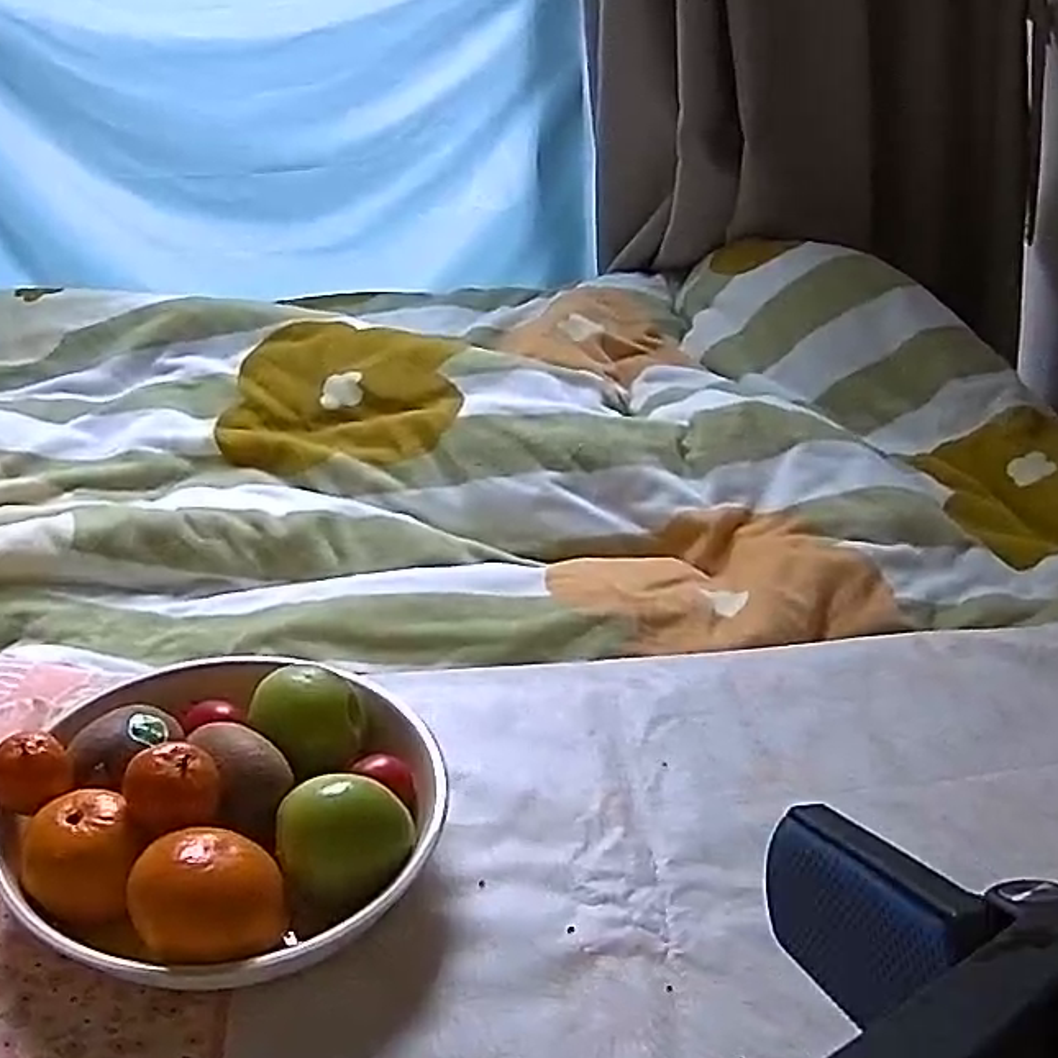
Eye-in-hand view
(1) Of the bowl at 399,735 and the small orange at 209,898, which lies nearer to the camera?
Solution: The small orange.
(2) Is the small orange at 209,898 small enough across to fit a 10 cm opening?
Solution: Yes.
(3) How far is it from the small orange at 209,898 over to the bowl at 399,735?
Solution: Roughly 133 mm.
